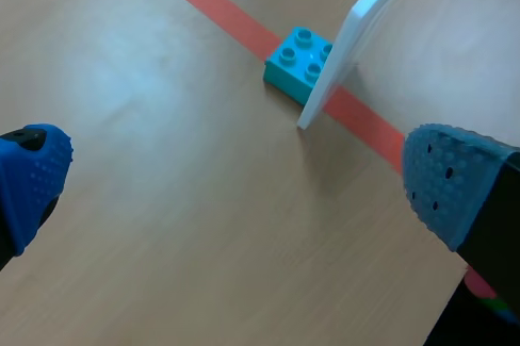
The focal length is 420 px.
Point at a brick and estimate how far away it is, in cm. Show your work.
Position in the image: (296, 62)
Edges: (280, 91), (315, 33)
Size in pixels = √((315 − 280)² + (91 − 33)²) = 68 px
Real size ≈ 3.5 cm
Distance = focal length × real size ÷ size in pixels = 420 × 3.5 ÷ 68 = 21.6 cm
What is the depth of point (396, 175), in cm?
21.9
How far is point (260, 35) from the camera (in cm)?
24.4
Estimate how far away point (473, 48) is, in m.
0.253
